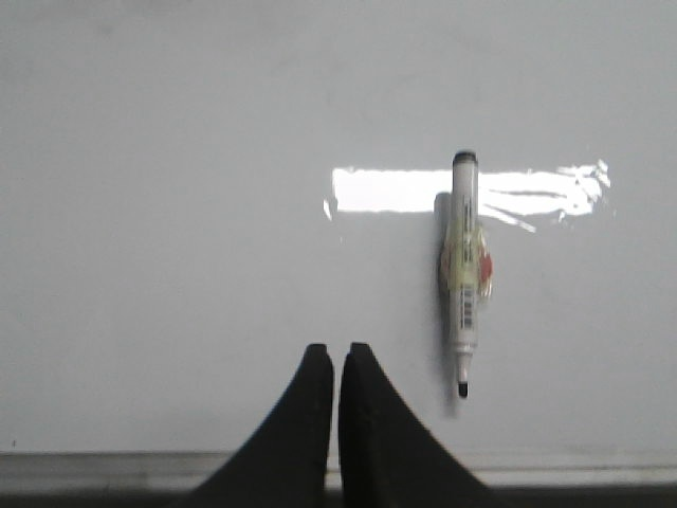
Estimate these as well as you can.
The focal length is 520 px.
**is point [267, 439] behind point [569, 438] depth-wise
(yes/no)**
no

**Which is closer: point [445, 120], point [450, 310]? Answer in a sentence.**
That would be point [450, 310].

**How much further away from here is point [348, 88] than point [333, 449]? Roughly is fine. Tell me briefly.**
By about 266 millimetres.

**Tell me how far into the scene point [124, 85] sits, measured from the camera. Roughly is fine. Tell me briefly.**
Approximately 355 millimetres.

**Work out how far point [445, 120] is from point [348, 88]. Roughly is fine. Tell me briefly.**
About 72 millimetres apart.

